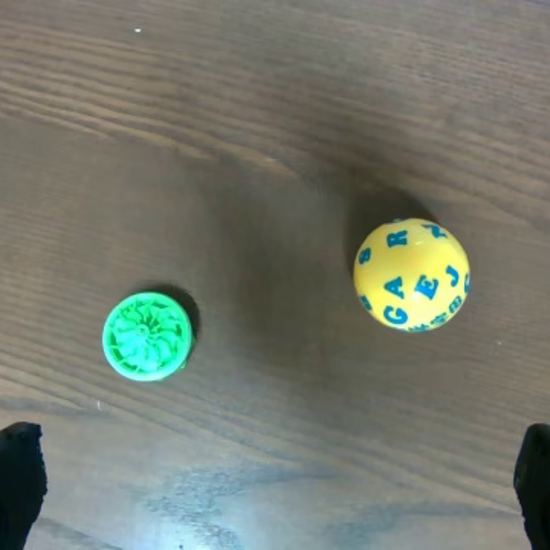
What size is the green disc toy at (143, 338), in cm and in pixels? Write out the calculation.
Real size ≈ 5.2 cm
Opposite edges: (106, 357), (187, 317)
Apparent size = √((187 − 106)² + (357 − 317)²) = 90 px
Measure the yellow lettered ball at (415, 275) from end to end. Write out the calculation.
Real size ≈ 6.2 cm
Opposite edges: (353, 275), (469, 275)
Apparent size = 469 − 353 = 116 px
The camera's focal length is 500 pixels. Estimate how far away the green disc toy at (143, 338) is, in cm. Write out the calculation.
Distance from the camera = focal length × real size / apparent size = 500 × 5.2 / 90 = 28.9 cm
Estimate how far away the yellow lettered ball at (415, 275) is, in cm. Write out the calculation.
Distance from the camera = focal length × real size / apparent size = 500 × 6.2 / 116 = 26.7 cm
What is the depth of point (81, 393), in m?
0.304
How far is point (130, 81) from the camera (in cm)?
36.0
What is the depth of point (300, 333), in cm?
31.5
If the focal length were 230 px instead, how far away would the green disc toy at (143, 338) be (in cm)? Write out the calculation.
Distance from the camera = focal length × real size / apparent size = 230 × 5.2 / 90 = 13.3 cm
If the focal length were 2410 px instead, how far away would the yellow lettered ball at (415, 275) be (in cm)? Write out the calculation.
Distance from the camera = focal length × real size / apparent size = 2410 × 6.2 / 116 = 128.8 cm
